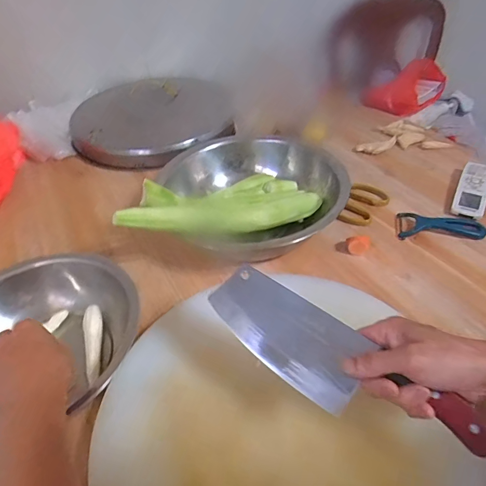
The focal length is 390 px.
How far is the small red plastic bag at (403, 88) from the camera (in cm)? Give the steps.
Opposite edges: (368, 106), (434, 60)
Physical size: about 22.7 cm
Apparent size = sqrt((434 - 368)^2 + (106 - 60)^2) = 80 px
Distance = focal length * physical size / apparent size = 390 * 22.7 / 80 = 110.7 cm
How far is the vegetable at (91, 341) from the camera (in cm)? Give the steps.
Opposite edges: (92, 305), (91, 386)
Physical size: about 11.3 cm
Apparent size = sqrt((92 - 91)^2 + (386 - 305)^2) = 81 px
Distance = focal length * physical size / apparent size = 390 * 11.3 / 81 = 54.4 cm
